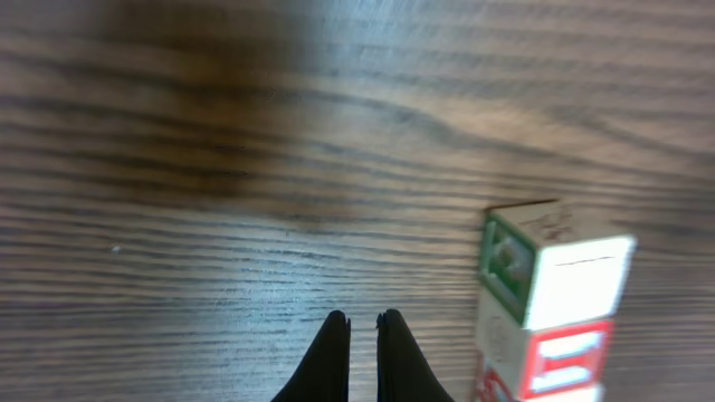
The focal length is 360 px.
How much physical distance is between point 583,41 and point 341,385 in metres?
0.118

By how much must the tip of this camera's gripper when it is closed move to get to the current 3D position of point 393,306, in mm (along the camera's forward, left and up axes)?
(37, -13, -4)

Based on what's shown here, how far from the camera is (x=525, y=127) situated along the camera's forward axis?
0.116 meters

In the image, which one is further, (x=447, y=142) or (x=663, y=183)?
(x=663, y=183)

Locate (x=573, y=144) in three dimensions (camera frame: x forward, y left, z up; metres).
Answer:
(0.123, -0.073, 0.019)

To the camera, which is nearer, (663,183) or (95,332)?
(95,332)

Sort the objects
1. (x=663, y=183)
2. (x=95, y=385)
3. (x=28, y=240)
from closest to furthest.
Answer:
(x=28, y=240)
(x=95, y=385)
(x=663, y=183)

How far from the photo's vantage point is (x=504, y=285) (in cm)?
11.9

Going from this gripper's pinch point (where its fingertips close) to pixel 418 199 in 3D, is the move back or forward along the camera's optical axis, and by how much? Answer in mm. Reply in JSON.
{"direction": "forward", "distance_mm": 22}

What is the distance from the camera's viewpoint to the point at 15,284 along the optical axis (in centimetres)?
10.0

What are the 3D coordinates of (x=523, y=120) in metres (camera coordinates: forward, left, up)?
(0.115, -0.052, 0.026)

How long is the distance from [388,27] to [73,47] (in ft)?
0.249

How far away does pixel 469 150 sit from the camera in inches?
4.53

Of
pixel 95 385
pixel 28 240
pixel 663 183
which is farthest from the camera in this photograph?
pixel 663 183

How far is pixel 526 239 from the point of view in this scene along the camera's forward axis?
0.349 ft

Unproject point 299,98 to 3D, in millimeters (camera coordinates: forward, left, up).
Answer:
(98, 16, 28)

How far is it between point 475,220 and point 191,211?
9.1cm

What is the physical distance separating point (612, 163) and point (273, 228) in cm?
12.1

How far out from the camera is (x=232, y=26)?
0.291ft

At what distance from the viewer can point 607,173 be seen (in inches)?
5.14

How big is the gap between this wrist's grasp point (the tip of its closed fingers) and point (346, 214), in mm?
35

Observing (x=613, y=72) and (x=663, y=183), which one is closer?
(x=613, y=72)

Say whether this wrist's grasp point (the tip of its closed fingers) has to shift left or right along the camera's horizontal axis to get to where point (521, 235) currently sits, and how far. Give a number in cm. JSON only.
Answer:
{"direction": "right", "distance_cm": 5.0}

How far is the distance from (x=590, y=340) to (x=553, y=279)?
3.3 cm

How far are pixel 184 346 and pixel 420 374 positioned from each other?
0.297ft

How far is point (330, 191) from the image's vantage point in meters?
0.110

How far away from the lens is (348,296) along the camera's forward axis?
12.6cm
